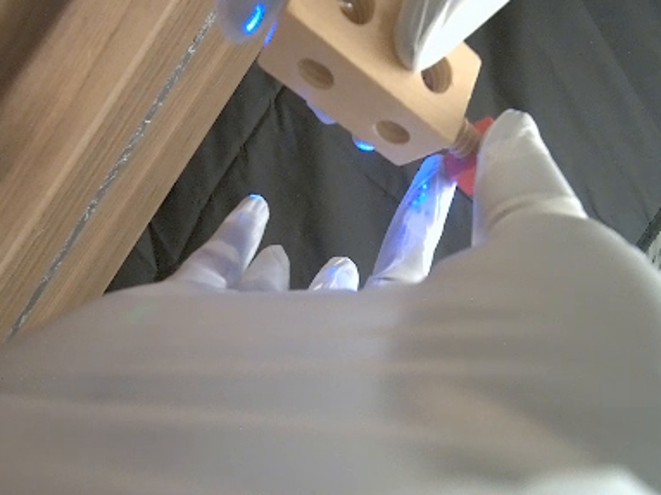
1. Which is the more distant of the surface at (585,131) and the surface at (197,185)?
surface at (585,131)
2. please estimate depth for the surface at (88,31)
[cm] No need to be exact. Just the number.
20
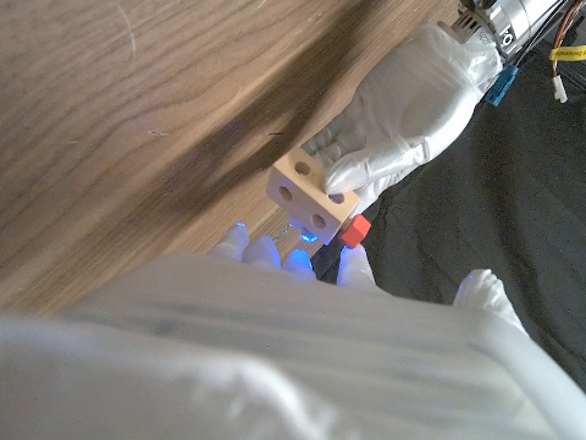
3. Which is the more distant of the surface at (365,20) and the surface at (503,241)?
surface at (503,241)
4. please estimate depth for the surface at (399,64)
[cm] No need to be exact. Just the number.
22
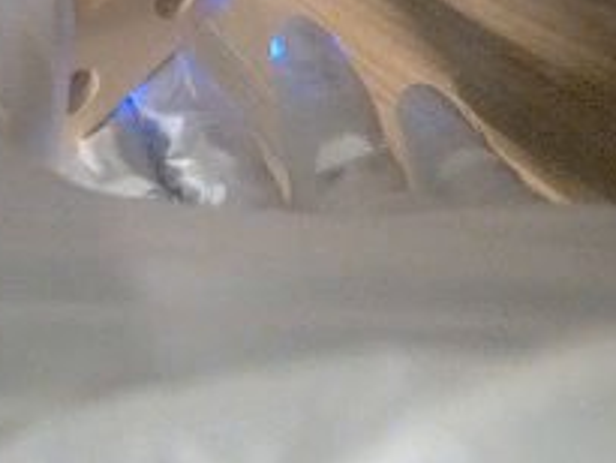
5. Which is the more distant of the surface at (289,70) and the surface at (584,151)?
surface at (584,151)
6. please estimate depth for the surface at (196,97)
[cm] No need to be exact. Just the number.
13
